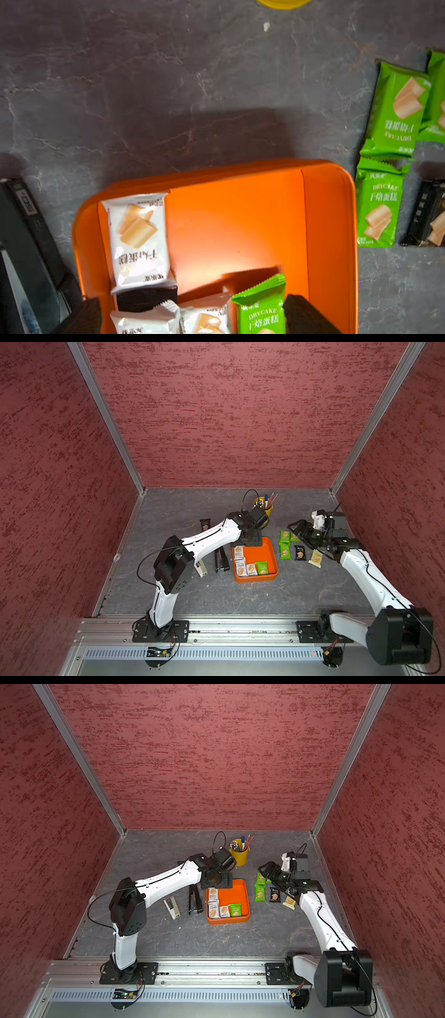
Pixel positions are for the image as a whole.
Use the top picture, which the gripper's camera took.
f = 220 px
Question: Quick one: depth of the black cookie packet located at 147,298? In centimeters, please. Answer in a sentence.
Answer: The black cookie packet located at 147,298 has a depth from the camera of 18.6 centimeters.

Question: Does the hand's line of travel pass the black cookie packet located at 147,298 at a distance of 3.7 centimeters or less? Answer yes or no.
Answer: no

